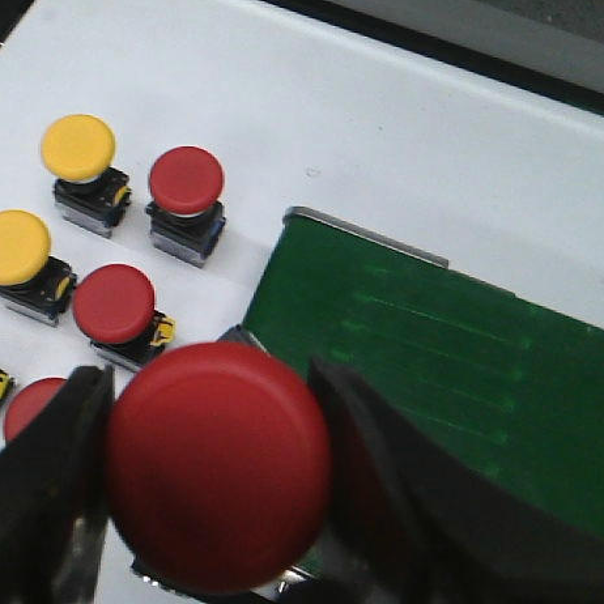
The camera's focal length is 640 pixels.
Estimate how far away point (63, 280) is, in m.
0.34
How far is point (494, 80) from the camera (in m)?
0.43
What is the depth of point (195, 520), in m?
0.10
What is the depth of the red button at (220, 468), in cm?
10.0
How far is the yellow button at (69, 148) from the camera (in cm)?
32.4
